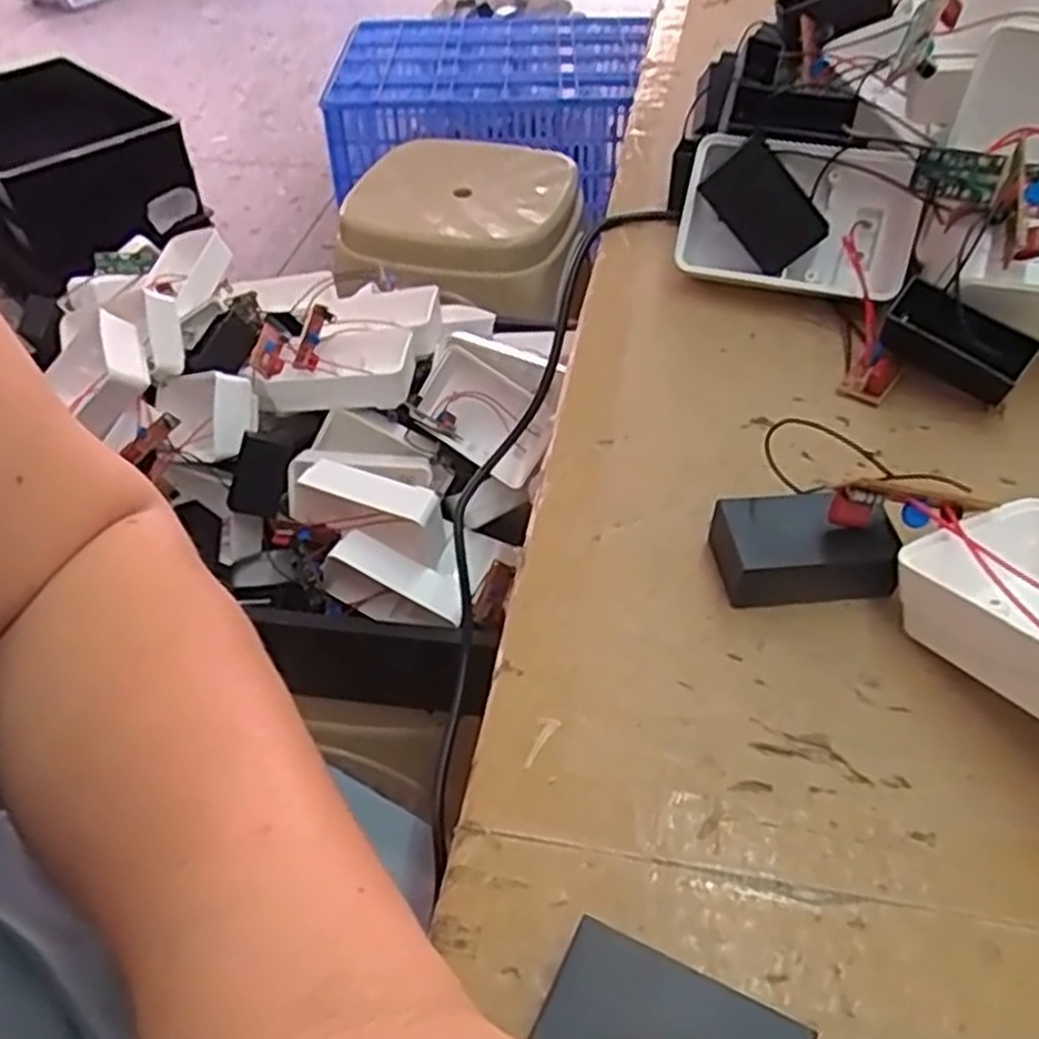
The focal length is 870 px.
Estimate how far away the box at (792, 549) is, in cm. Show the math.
Endpoints: (711, 554), (899, 539)
True size ≈ 5.6 cm
Apparent size = √((899 - 711)² + (554 - 539)²) = 189 px
Distance from the camera = focal length × true size / apparent size = 870 × 5.6 / 189 = 25.8 cm
